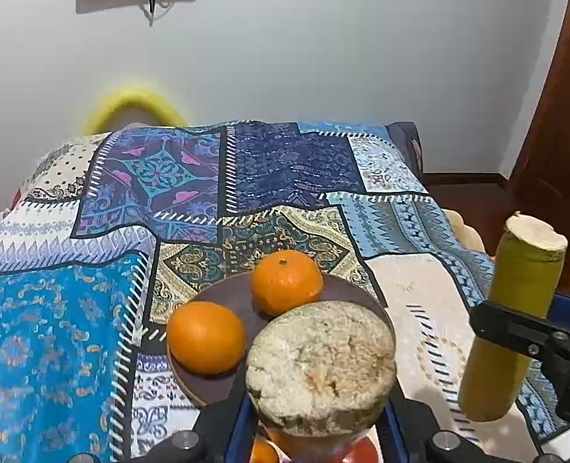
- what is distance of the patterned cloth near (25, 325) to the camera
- 25.7cm
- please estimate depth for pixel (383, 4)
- 117.6cm
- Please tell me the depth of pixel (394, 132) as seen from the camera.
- 140.7cm
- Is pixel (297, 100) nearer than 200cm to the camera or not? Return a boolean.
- true
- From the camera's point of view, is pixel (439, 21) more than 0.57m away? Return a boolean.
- true
